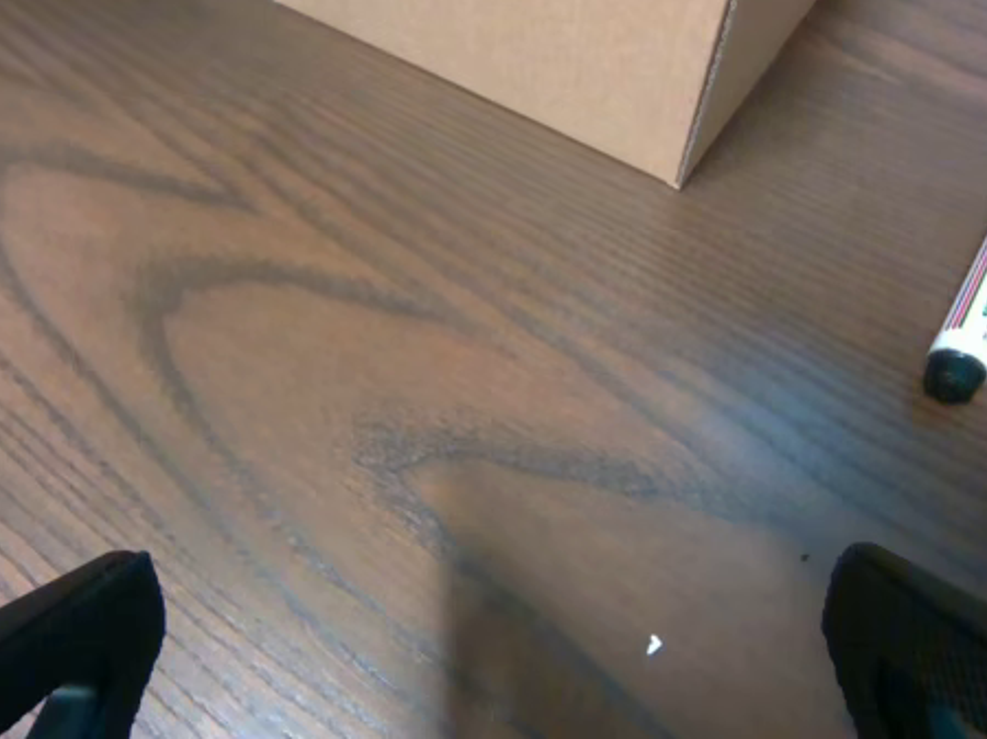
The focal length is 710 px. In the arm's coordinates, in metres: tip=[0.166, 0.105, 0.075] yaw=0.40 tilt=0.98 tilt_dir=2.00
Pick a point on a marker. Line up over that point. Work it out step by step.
Marker: pixel (961, 362)
Going straight down, the gripper lands at: (497, 678)
Offset right in the image ~ 0.126 m
Offset up in the image ~ 0.077 m
Image right, in the arm's axes = (cos(yaw), sin(yaw)) = (cos(0.40), sin(0.40)) = (0.921, 0.389)
Image up, in the arm's axes = (-sin(yaw), cos(yaw)) = (-0.389, 0.921)
Move = offset right * image right + offset up * image up = 0.126 * (0.921, 0.389) + 0.077 * (-0.389, 0.921) = (0.086, 0.120) m
Goal = tip + move = (0.166, 0.105) + (0.086, 0.120) = (0.252, 0.225) m
Distance to move = sqrt(0.086**2 + 0.120**2) = 0.148 m
Already lined up (within 0.02 m)? 0.148 >= 0.02, so no
